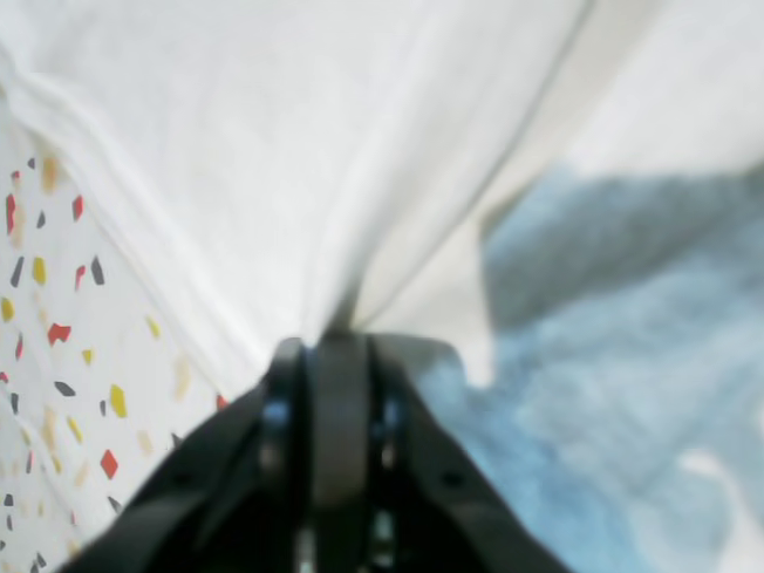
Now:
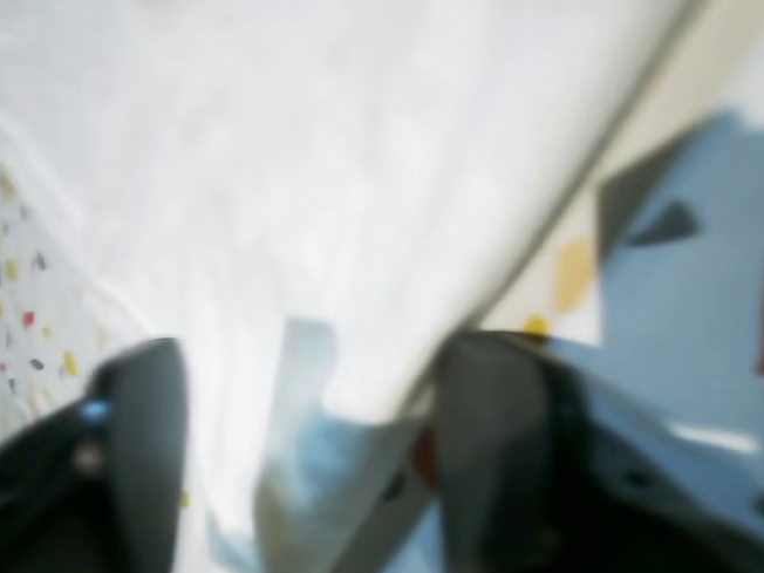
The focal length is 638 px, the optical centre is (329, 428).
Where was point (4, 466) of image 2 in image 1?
on the gripper
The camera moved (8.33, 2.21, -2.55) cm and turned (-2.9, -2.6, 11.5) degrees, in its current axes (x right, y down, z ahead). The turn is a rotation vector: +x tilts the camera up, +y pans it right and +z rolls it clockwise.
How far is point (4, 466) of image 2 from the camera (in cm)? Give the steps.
Match in image 1: it moves with the camera, so can't triangulate
Estimated depth ≈ 7.8 cm
